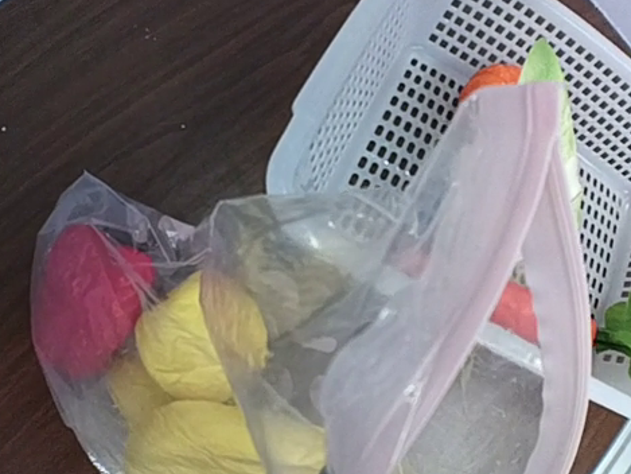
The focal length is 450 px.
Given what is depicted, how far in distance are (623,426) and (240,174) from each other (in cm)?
41.8

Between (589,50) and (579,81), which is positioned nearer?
(589,50)

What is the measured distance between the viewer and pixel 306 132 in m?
0.229

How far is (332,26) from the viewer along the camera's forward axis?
366mm

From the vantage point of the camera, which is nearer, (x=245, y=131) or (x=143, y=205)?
(x=143, y=205)

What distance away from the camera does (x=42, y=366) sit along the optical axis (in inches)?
10.54

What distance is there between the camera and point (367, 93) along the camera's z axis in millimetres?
320

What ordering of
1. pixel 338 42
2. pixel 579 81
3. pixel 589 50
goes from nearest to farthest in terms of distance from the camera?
pixel 338 42 < pixel 589 50 < pixel 579 81

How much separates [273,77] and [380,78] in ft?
0.276

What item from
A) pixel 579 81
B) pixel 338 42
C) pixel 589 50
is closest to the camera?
pixel 338 42

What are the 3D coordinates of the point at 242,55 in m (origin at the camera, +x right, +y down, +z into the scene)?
(-0.060, -0.147, 0.346)

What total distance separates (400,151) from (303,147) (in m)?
0.138

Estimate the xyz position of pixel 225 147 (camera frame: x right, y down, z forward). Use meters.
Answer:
(-0.067, -0.066, 0.329)

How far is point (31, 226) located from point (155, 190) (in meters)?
0.101

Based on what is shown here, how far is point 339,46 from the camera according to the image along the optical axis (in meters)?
0.242

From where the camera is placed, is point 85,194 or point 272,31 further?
point 272,31

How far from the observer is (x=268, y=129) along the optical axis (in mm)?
338

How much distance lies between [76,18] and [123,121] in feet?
0.400

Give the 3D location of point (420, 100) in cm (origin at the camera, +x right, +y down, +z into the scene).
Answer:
(8.8, -11.6, 36.5)

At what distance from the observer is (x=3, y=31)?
317 millimetres

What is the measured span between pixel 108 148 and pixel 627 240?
0.464m

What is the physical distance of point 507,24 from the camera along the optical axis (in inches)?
12.40

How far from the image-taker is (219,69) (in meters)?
0.341
